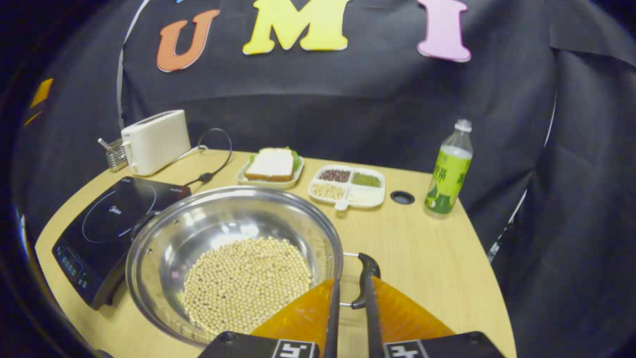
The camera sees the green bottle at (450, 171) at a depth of 14 in.
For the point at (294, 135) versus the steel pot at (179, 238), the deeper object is the point at (294, 135).
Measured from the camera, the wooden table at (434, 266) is 11 in away.
